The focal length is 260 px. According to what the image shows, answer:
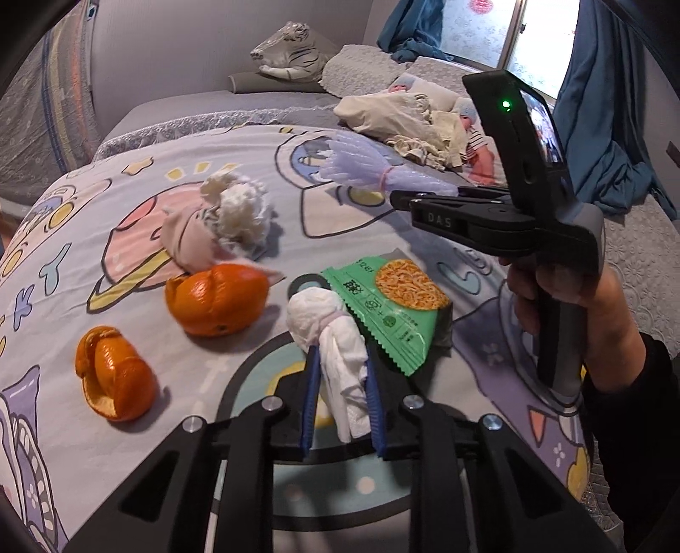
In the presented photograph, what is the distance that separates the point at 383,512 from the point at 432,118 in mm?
1133

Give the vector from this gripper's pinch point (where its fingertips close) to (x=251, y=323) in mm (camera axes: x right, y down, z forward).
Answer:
(-56, -13, 28)

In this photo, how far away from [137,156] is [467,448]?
0.500 m

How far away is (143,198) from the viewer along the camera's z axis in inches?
8.90

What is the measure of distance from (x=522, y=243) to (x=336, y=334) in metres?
0.102

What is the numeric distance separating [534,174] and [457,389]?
0.450ft

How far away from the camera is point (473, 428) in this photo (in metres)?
0.067

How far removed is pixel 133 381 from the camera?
9.8 centimetres

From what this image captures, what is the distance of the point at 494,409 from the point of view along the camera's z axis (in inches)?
5.66

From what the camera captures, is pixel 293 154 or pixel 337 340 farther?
pixel 293 154

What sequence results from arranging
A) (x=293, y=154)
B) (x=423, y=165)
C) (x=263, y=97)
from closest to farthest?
(x=293, y=154), (x=423, y=165), (x=263, y=97)

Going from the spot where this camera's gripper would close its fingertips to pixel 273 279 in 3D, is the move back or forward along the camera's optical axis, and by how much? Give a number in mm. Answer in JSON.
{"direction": "forward", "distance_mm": 60}

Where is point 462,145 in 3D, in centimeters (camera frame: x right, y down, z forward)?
(45.4, -53.8, 79.3)

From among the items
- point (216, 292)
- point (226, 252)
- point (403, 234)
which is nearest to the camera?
point (216, 292)

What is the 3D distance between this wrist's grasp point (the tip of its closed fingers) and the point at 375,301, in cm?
3.5

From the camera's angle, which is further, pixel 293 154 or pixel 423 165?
pixel 423 165

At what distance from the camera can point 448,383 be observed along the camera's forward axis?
154mm

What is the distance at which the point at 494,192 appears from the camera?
0.544 feet

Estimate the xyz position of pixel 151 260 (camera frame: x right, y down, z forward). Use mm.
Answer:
(-159, -24, 177)

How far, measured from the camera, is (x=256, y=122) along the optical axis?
1.002 meters

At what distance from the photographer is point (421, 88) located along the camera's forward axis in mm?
907

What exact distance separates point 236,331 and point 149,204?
0.646 feet

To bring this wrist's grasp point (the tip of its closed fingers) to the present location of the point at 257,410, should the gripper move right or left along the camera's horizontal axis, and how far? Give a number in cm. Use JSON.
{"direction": "left", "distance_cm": 2.5}

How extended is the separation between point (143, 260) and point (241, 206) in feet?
0.330

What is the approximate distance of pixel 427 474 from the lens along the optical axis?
48 millimetres

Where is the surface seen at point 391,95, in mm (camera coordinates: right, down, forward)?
(189, -719, 762)

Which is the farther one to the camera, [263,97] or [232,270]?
[263,97]
